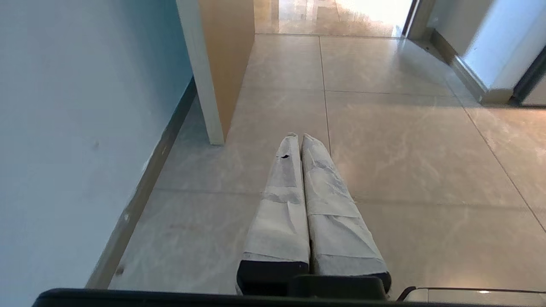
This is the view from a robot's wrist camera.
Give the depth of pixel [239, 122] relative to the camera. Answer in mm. 1185 mm
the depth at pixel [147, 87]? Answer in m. 0.903 m
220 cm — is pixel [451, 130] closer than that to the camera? yep
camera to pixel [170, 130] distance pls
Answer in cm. 107.9 cm
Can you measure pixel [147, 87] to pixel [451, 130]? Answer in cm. 118.6 cm
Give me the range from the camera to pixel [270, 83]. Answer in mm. 1397 mm
